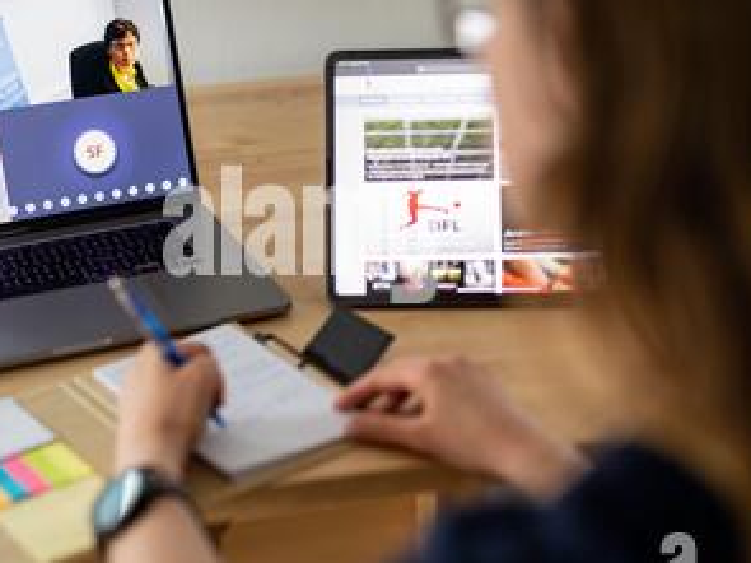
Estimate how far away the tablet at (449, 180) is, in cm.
148.2
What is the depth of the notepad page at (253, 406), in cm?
127.1
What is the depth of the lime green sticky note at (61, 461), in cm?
120.7
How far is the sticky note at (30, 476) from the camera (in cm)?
118.8
